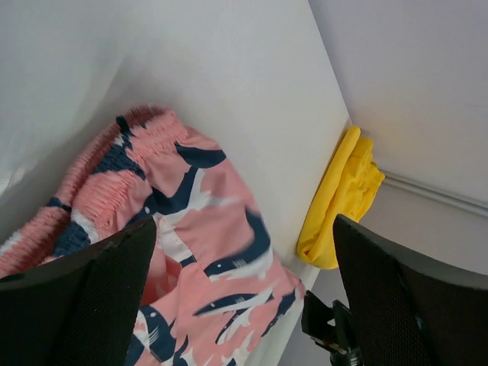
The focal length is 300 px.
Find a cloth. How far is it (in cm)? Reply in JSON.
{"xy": [353, 178], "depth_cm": 55.4}
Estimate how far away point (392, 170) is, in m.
0.681
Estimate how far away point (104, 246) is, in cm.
10.0
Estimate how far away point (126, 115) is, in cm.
18.8
